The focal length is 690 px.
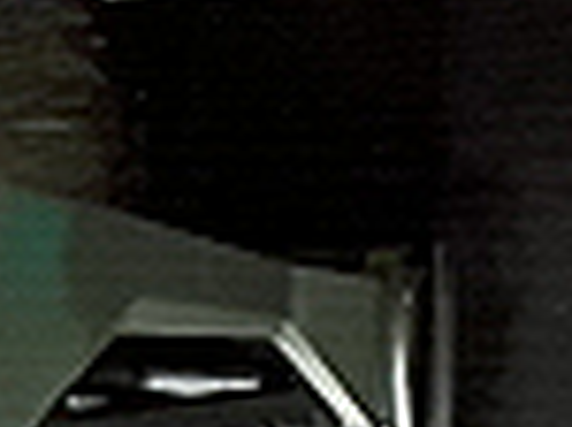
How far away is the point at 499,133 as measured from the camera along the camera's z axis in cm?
42.6

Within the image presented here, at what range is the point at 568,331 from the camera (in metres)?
0.385

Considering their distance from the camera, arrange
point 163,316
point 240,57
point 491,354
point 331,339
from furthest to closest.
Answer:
1. point 240,57
2. point 491,354
3. point 331,339
4. point 163,316

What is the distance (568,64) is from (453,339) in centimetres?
17.3

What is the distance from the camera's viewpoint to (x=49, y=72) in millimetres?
411

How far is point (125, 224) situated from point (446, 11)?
337 millimetres

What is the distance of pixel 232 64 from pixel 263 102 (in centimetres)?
4.6

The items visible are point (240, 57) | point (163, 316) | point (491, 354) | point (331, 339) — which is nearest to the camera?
point (163, 316)

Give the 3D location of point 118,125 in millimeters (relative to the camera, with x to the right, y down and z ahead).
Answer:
(-108, -57, 439)

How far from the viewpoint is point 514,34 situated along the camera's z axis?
0.440m

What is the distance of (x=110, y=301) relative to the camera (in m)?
0.172

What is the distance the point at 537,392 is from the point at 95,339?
0.933 ft

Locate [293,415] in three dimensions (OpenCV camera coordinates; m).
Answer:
(0.003, 0.086, 0.293)

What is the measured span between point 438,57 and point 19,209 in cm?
35.7

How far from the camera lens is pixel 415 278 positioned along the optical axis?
363 mm

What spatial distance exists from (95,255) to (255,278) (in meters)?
0.087

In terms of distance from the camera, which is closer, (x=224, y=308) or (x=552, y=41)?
(x=224, y=308)

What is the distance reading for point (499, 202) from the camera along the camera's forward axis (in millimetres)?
414

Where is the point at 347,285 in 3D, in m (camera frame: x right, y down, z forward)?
(0.026, 0.032, 0.307)

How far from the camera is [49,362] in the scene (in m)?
0.150

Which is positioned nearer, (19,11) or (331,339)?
(331,339)

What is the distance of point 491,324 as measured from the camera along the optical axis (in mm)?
395
